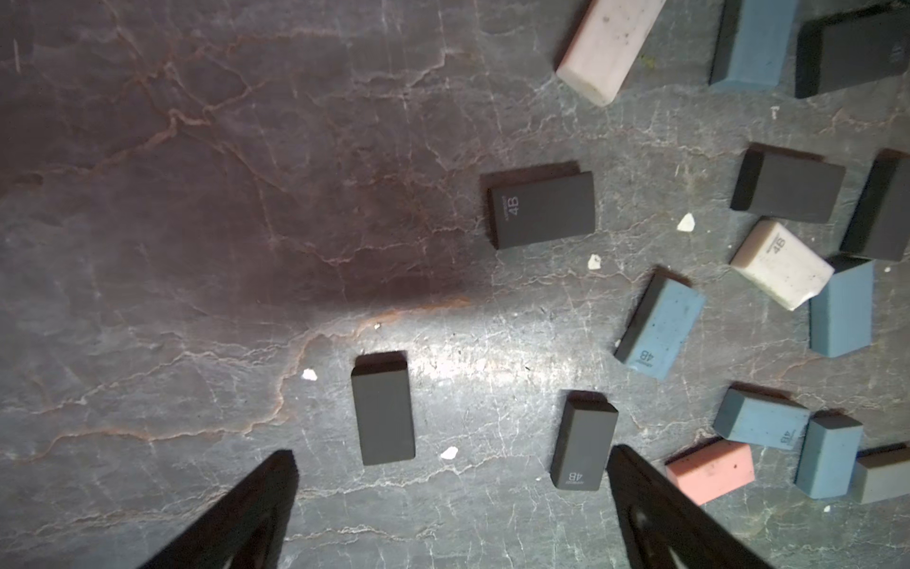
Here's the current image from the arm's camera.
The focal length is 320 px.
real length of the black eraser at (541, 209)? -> 46mm
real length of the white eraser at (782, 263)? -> 47mm
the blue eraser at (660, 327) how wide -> 27mm
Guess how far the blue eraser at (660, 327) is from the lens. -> 153mm
